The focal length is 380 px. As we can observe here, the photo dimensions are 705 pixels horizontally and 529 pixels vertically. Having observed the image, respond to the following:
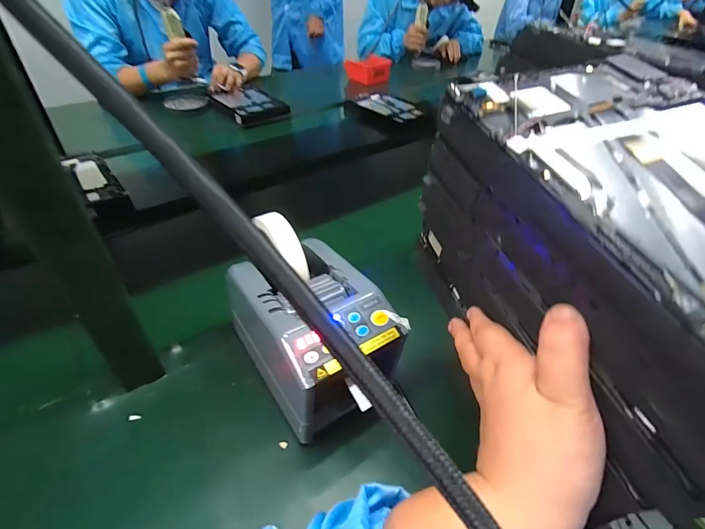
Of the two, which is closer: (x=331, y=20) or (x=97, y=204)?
(x=97, y=204)

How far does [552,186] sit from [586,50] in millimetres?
283

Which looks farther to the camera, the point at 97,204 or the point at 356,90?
the point at 356,90

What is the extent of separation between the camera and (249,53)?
1.404 m

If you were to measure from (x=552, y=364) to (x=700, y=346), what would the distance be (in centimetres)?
5.8

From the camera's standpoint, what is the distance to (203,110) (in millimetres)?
1132

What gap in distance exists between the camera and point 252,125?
1048 millimetres

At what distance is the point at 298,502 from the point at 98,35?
1.360m

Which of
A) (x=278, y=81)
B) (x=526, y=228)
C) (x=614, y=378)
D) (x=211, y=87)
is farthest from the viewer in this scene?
(x=278, y=81)

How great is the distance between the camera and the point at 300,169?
155.1 centimetres

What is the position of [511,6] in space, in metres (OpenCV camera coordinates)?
(0.953, -1.541, 2.261)

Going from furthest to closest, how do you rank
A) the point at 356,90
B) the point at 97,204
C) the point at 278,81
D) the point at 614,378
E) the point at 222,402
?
the point at 278,81 → the point at 356,90 → the point at 97,204 → the point at 222,402 → the point at 614,378

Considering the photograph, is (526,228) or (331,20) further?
(331,20)

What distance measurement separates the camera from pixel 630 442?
16.7 centimetres

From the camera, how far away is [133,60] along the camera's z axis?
1.228 m

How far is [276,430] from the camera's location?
15.35 inches

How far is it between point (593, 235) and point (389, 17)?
1760 millimetres

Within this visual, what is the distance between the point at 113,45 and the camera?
1.173 meters

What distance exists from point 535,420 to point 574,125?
0.164 metres

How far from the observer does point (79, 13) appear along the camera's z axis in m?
1.105

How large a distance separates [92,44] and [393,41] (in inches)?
41.78

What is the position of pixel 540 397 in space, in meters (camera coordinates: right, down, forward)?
(0.087, 0.062, 0.174)

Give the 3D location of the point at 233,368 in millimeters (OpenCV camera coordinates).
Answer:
(-135, 119, 443)
